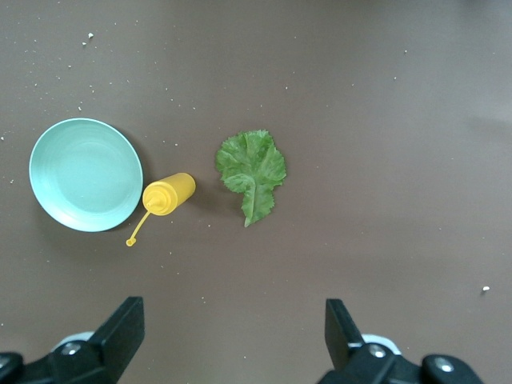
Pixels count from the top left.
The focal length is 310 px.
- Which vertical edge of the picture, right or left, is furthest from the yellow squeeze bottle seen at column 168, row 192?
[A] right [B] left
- A
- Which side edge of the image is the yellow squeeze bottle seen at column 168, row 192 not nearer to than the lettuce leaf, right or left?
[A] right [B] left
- A
